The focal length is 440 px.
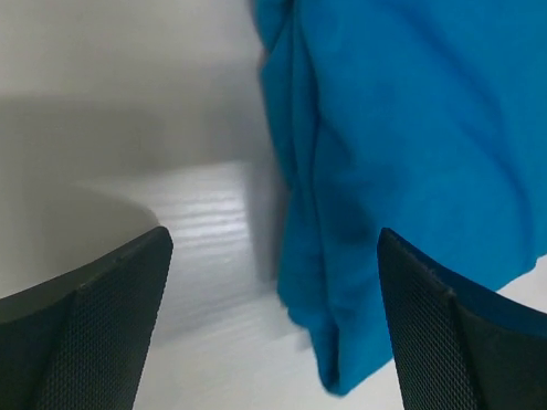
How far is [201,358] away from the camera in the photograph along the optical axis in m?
0.18

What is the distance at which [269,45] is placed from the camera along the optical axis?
145 millimetres

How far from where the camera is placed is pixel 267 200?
173mm

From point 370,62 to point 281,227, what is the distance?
0.247ft

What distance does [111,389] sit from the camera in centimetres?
10.6

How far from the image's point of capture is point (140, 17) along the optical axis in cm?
12.3

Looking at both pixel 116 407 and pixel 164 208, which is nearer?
pixel 116 407

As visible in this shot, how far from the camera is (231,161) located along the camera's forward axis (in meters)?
0.16

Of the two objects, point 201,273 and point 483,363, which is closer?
point 483,363

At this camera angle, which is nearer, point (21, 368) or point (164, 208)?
point (21, 368)

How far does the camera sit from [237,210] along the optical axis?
16.6 centimetres

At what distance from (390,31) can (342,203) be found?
0.06 m

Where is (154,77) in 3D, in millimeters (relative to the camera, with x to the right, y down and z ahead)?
(-36, -39, 131)

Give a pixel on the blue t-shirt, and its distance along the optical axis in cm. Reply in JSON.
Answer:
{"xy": [443, 84], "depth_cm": 16.2}

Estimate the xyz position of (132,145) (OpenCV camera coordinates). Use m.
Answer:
(-0.044, -0.019, 0.136)

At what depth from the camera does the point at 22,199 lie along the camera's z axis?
0.12 meters

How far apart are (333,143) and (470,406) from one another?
0.09 metres

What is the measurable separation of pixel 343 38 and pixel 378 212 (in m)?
0.06
